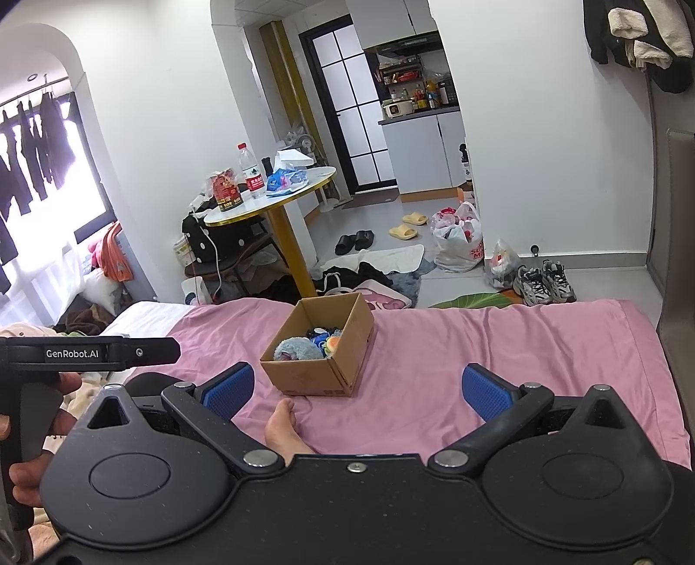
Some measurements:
Q1. The box seen at (334, 375): how wide? (Unit: m) Format: JSON
A1. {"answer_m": 0.186}

Q2. Calculate the distance from the pink bedsheet seen at (408, 405) to the box seen at (334, 375). (Unit: m) Format: JSON
A2. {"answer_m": 0.129}

Q3. What's the range from the camera to the box seen at (334, 375)? (Unit: m) Format: JSON
A3. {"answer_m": 0.508}

